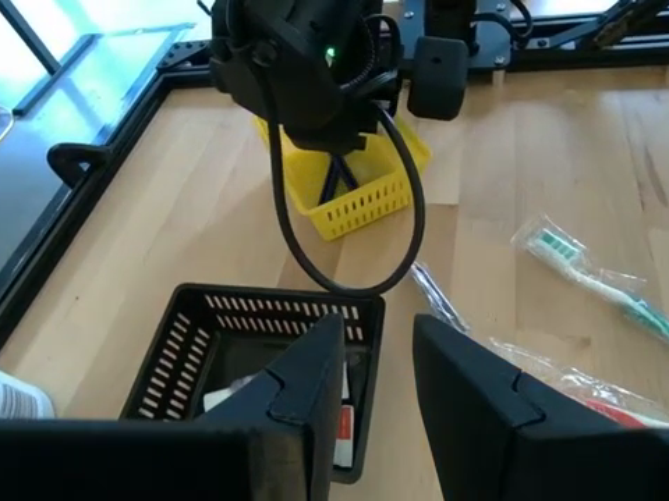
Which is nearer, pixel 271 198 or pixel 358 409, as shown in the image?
pixel 358 409

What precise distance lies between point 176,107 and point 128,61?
2.395m

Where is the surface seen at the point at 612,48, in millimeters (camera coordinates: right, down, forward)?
(273, -199, 442)

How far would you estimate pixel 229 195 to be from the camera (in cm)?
45.7

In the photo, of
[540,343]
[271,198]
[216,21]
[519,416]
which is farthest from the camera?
[271,198]

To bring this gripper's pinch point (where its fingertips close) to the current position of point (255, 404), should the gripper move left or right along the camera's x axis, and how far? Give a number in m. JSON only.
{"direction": "left", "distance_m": 0.021}

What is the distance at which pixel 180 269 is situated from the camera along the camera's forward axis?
0.411m

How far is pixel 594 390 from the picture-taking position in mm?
280

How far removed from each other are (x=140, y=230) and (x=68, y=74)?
274.6cm

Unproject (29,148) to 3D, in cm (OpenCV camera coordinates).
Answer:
(-150.9, -50.7, 221.8)

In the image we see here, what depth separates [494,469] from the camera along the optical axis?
2.46 inches

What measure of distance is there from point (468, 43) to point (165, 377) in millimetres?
427

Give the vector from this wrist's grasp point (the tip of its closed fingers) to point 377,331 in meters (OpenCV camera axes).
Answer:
(0.016, 0.030, 0.168)

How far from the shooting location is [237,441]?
3.5 centimetres

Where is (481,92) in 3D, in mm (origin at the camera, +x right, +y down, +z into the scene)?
(153, -165, 472)

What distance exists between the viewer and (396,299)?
0.347 meters

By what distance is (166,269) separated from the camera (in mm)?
415

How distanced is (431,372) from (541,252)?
28.8cm

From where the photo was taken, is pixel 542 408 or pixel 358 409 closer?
pixel 542 408

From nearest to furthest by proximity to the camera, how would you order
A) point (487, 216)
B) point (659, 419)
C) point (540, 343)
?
point (659, 419) < point (540, 343) < point (487, 216)

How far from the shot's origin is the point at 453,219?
0.382 metres

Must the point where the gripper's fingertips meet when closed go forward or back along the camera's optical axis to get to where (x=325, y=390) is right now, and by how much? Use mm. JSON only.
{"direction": "back", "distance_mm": 37}

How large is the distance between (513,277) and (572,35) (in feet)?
0.909

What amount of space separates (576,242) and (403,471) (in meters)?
0.208

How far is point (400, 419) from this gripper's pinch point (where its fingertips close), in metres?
0.209

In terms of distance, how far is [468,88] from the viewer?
1.571 ft

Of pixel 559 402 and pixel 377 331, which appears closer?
pixel 559 402
